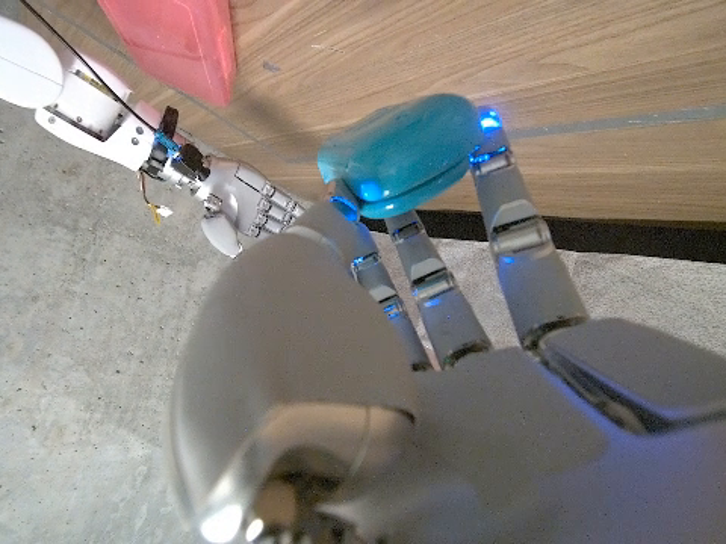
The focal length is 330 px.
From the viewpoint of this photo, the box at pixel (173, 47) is 13.6 inches away.
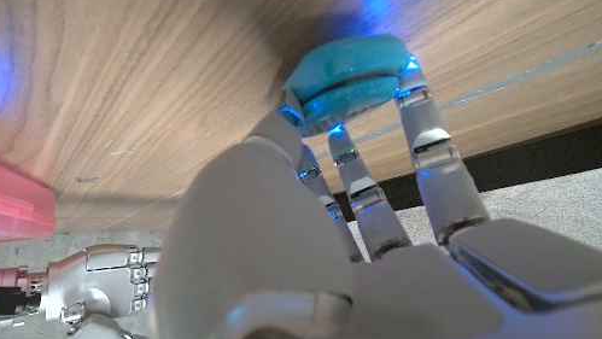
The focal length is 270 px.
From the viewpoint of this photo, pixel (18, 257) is 21.7 inches away.
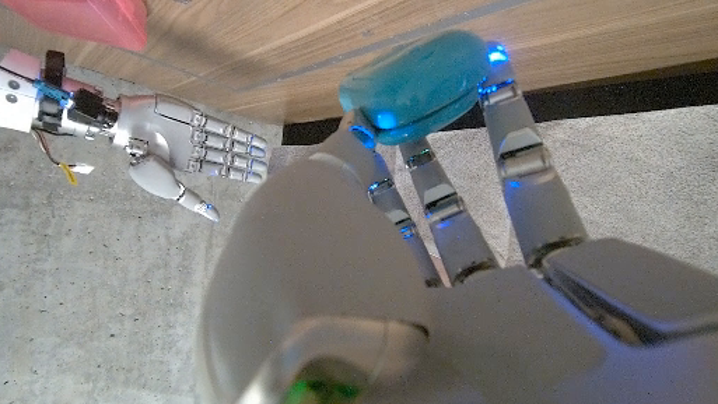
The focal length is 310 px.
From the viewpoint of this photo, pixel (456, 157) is 22.4 inches away.
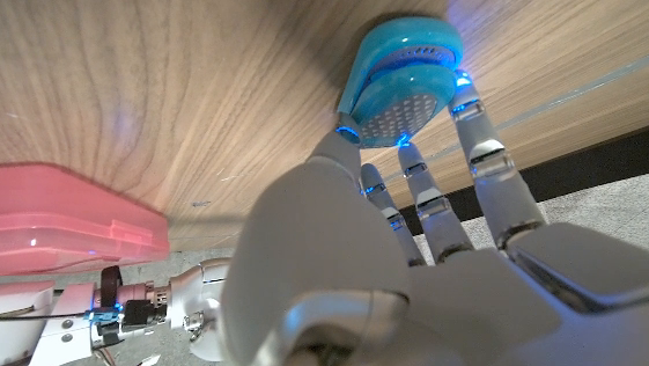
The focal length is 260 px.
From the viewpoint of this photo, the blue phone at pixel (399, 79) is 4.4 inches away.
